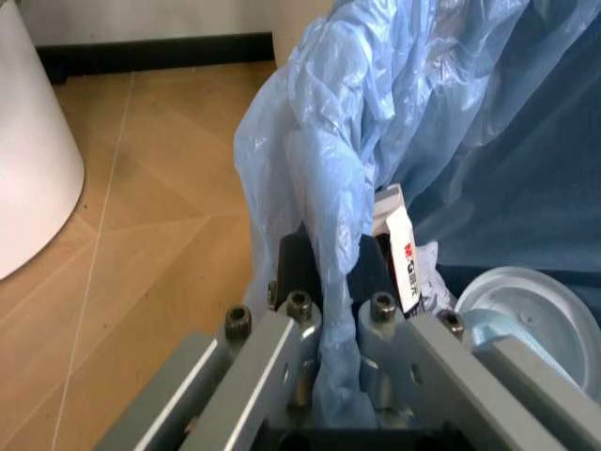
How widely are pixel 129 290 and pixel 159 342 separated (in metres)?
0.10

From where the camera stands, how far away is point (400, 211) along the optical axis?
18.6cm

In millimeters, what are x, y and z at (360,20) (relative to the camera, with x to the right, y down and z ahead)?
(23, -58, 114)

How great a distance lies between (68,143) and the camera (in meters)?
0.56

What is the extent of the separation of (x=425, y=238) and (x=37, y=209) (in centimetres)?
58.6

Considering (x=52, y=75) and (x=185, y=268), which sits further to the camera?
(x=52, y=75)

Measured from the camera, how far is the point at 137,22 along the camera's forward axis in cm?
77.3

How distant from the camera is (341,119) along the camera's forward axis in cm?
10.7

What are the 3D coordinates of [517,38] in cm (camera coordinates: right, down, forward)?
(11.9, -7.6, 16.3)

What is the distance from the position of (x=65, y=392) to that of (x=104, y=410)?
0.205 feet

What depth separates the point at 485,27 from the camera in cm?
15.4

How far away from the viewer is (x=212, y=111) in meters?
0.75

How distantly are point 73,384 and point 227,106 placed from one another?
0.54 m

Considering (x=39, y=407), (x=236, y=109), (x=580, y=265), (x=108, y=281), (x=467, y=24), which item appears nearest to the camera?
(x=467, y=24)

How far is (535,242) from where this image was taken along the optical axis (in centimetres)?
21.0

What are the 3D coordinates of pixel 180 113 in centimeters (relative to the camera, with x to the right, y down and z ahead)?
(-28.8, -20.6, 74.0)

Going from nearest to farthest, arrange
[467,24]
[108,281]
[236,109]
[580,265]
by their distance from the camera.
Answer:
[467,24] → [580,265] → [108,281] → [236,109]

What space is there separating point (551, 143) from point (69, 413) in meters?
0.55

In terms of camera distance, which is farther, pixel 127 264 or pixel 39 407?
pixel 127 264

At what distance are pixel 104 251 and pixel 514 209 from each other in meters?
0.59

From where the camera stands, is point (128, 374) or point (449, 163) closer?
point (449, 163)

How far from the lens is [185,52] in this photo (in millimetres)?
824

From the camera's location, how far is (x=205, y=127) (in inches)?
28.19
